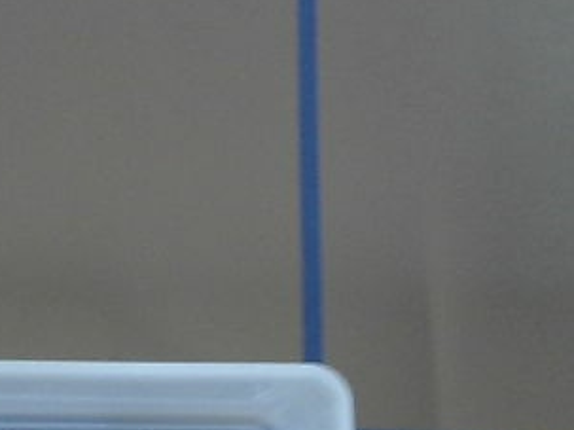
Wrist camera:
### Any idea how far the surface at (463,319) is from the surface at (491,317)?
About 1.4 centimetres.

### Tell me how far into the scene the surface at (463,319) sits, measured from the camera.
About 42.3 centimetres.

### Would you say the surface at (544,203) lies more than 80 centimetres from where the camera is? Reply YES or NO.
NO.

